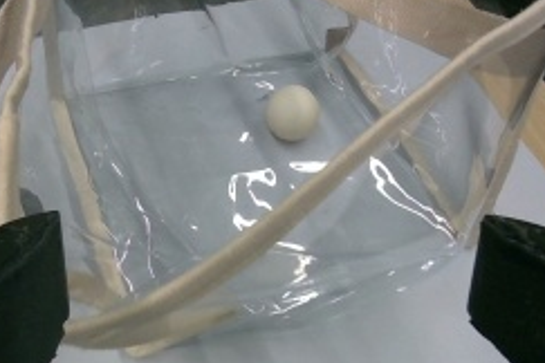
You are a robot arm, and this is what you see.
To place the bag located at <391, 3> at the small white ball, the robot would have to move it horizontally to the left in the image.
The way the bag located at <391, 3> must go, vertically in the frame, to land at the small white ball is down.
